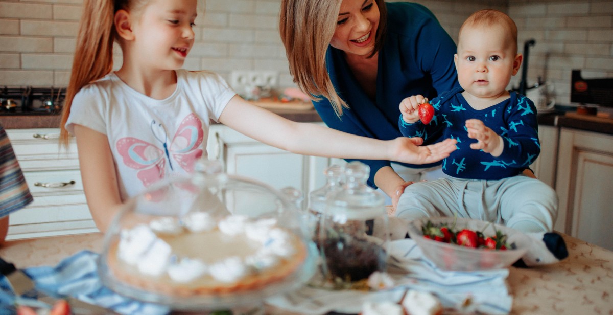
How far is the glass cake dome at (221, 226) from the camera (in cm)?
84.5
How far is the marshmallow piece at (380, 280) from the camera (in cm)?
89.4
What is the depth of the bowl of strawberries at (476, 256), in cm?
100.3
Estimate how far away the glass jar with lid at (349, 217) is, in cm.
93.4
